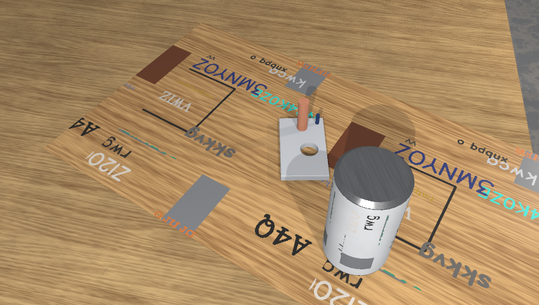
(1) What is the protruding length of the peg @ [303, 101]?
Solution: Roughly 44 mm
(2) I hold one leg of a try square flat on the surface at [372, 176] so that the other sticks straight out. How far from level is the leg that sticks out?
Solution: Roughly 90 deg
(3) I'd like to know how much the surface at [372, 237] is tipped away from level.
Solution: Roughly 90 deg
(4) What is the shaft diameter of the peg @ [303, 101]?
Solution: Roughly 13 mm
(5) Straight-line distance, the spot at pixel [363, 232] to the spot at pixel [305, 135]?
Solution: Roughly 197 mm
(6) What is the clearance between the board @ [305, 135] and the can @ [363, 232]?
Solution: Roughly 55 mm
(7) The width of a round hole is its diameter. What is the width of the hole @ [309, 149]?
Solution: Roughly 21 mm
